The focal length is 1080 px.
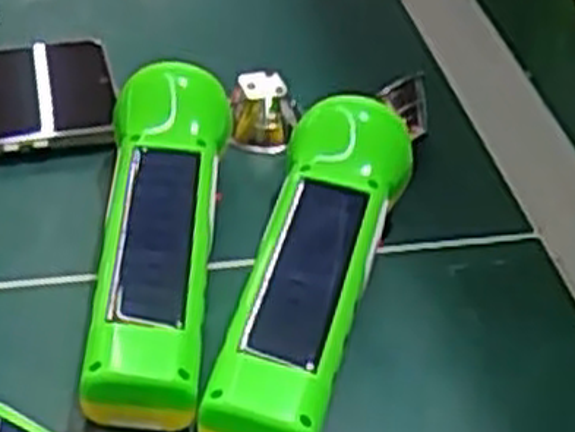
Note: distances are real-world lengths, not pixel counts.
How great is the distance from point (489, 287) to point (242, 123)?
141 millimetres

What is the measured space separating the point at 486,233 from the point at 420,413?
105 millimetres

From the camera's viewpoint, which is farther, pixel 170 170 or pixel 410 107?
pixel 410 107

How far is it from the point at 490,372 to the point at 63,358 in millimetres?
174

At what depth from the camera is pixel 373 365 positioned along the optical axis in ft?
1.393

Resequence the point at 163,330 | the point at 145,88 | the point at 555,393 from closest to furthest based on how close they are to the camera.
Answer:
the point at 163,330, the point at 555,393, the point at 145,88

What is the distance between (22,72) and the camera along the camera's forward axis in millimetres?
526

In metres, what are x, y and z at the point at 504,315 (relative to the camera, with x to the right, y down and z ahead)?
(0.087, 0.041, 0.461)

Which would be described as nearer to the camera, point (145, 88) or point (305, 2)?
point (145, 88)

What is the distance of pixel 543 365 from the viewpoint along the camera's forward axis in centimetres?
43.8

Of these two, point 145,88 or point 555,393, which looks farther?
point 145,88

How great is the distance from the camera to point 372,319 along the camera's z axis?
17.26 inches

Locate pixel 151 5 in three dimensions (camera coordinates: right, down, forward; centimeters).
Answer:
(-7.7, -12.0, 61.0)

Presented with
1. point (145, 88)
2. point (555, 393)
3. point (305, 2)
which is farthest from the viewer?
point (305, 2)

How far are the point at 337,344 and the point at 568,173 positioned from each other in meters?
0.189

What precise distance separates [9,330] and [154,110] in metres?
0.119

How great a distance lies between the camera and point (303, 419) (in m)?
0.367

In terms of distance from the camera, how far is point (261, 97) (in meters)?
0.517

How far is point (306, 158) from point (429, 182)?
0.256 ft

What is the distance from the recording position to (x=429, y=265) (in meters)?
0.478

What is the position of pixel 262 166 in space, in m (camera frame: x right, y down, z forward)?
(-0.012, -0.024, 0.522)

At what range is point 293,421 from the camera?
1.209ft

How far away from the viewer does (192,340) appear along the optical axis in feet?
1.265
